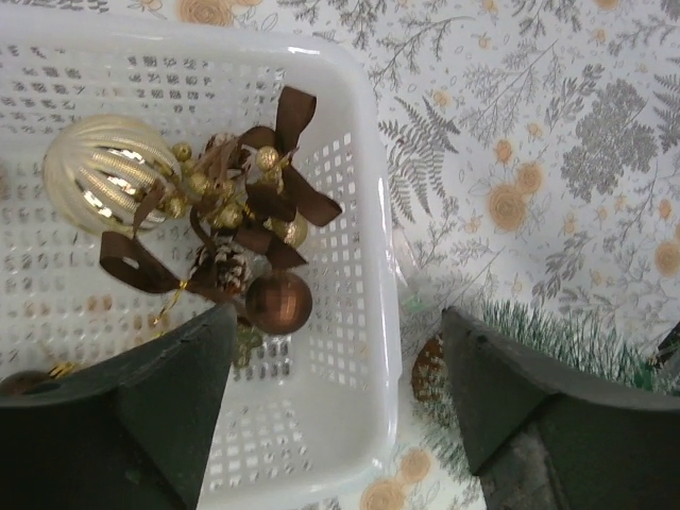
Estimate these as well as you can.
### Express the location of the pine cone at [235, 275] relative to the camera as a 3D vector in inches, with the axes being x right, y down, z forward.
(-2.8, 0.4, 10.9)

### Please determine the vector pointing from the gripper's fingertips to the smooth brown ball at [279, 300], with components in inches along the camera axes (x right, y down, z forward).
(-1.6, 0.4, 5.3)

### Compute the offset of the gold bauble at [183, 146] from the fingertips (where they meet when closed) in the camera frame, x right, y down, z forward, in inches.
(-4.4, -4.0, 5.9)

